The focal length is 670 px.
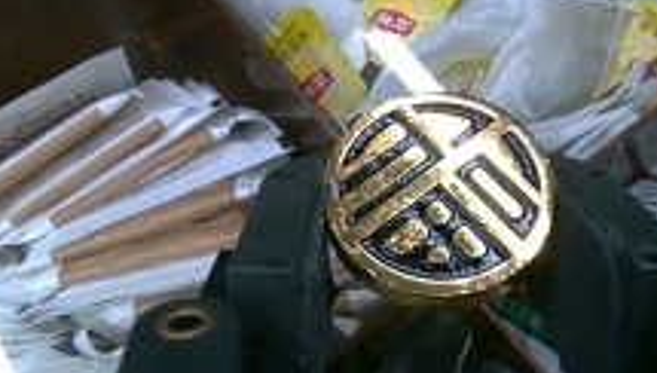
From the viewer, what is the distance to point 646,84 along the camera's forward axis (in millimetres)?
147

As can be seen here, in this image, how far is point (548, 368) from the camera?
0.389ft

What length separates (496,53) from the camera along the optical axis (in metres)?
0.156

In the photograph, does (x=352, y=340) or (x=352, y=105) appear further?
(x=352, y=105)

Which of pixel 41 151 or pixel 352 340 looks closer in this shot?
pixel 352 340

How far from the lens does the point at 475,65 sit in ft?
0.513

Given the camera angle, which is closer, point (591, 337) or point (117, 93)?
point (591, 337)

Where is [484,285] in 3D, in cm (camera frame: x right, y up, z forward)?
(1.9, -1.2, 8.0)

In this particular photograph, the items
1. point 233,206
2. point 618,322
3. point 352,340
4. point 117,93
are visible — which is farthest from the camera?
point 117,93

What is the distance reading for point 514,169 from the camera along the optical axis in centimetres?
8.7

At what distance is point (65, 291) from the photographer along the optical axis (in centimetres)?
14.5

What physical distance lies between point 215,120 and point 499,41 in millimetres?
75

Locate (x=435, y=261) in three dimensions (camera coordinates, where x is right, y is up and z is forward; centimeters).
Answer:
(1.3, -0.9, 8.3)

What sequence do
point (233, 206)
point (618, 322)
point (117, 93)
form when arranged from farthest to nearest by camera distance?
1. point (117, 93)
2. point (233, 206)
3. point (618, 322)

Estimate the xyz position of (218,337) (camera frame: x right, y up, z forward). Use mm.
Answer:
(-10, -15, 66)

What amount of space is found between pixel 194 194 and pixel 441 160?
0.276 ft

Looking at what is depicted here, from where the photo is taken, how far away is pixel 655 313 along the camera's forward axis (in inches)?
2.67

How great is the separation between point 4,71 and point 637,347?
0.165 meters

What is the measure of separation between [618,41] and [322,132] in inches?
3.16

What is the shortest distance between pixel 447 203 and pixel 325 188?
0.055 feet

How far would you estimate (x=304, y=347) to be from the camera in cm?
7.3

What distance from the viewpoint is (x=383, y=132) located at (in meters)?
0.093

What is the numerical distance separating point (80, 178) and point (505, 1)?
0.113 m
